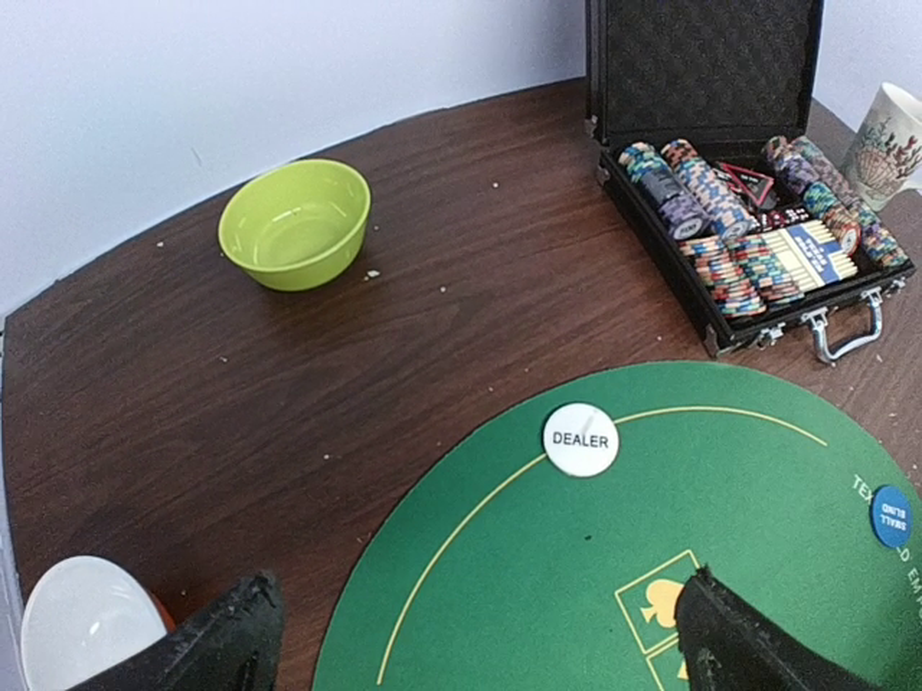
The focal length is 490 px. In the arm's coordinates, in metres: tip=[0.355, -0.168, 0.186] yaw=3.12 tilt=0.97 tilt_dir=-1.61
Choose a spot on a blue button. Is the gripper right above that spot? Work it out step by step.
Blue button: pixel (885, 503)
Spot straight below the gripper: (473, 614)
Gap right in the image ~ 0.312 m
Gap up in the image ~ 0.041 m
Image right, in the arm's axes = (cos(yaw), sin(yaw)) = (cos(3.12), sin(3.12)) = (-1.000, 0.022)
Image up, in the arm's axes = (-sin(yaw), cos(yaw)) = (-0.022, -1.000)
Move = gap right * image right + gap up * image up = 0.312 * (-1.000, 0.022) + 0.041 * (-0.022, -1.000) = (-0.313, -0.034) m
Goal = tip + move = (0.355, -0.168) + (-0.313, -0.034) = (0.042, -0.202) m
Length of the move = sqrt((-0.313)**2 + (-0.034)**2) = 0.315 m
Lined up (within 0.02 m)? 0.315 >= 0.02, so no
